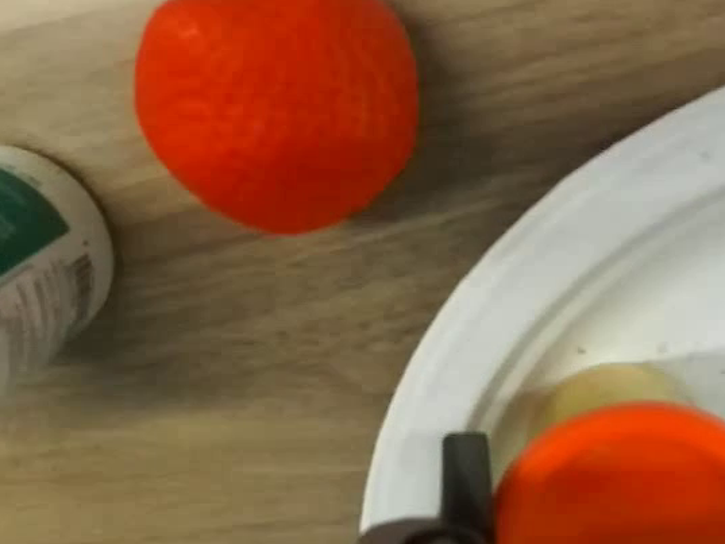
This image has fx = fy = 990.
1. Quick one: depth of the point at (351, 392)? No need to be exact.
21 centimeters.
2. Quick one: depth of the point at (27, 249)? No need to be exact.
17 centimeters.
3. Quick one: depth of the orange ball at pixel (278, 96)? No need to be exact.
15 centimeters.
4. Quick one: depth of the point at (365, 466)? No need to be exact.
21 centimeters.
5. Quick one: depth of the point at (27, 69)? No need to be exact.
20 centimeters.
